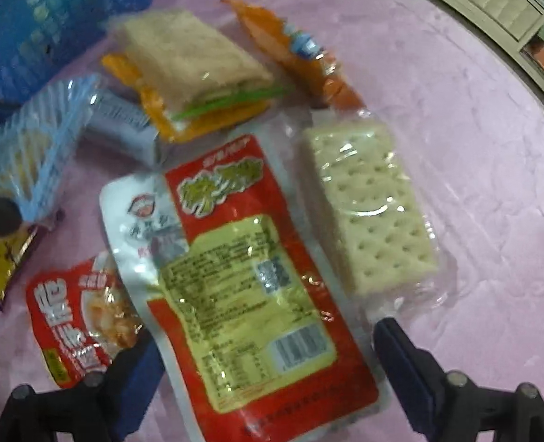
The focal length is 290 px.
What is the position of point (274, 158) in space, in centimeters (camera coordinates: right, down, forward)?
(0.1, -3.2, 14.6)

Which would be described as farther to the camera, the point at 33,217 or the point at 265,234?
the point at 265,234

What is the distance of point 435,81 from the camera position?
170mm

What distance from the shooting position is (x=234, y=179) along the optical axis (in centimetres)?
14.0

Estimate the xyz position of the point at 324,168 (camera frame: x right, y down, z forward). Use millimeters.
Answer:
(24, -24, 130)

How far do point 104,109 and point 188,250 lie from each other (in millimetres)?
97

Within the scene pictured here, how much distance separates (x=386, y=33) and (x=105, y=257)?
252 millimetres

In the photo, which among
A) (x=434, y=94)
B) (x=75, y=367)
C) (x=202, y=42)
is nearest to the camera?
(x=75, y=367)

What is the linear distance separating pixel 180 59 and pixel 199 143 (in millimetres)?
50

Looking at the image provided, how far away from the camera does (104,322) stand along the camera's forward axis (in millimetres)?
115

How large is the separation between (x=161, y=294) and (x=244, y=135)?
0.298 feet

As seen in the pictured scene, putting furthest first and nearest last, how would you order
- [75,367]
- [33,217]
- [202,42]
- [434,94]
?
[434,94]
[202,42]
[75,367]
[33,217]

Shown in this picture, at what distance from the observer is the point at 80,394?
5.9 centimetres

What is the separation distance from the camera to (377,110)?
0.160 meters

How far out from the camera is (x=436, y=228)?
0.463 feet

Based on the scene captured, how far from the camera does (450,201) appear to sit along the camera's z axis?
0.146m

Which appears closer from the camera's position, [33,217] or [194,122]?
[33,217]

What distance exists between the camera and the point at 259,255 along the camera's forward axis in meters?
0.128

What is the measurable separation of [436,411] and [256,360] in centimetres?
7.9

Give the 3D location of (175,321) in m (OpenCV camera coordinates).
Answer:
(-0.043, 0.044, 0.117)

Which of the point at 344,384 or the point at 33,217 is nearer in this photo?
the point at 33,217

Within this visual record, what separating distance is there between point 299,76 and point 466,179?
121mm

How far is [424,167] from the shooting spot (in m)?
0.151
